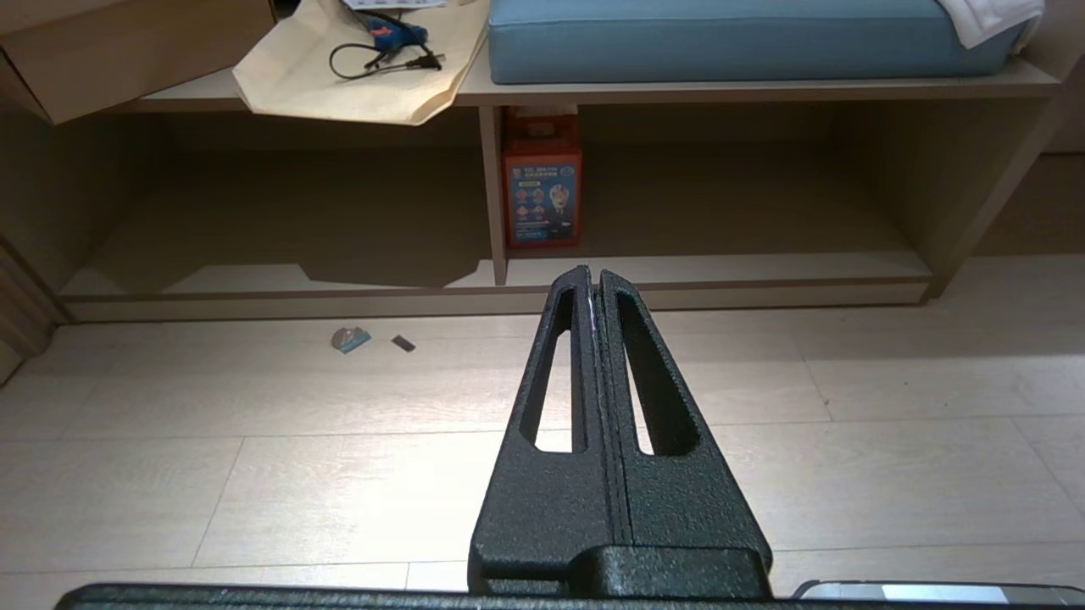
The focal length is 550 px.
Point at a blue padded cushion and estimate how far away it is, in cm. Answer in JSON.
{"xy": [720, 38], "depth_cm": 71.9}
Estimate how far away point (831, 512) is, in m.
0.76
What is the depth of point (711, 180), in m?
1.21
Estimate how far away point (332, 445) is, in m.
0.84
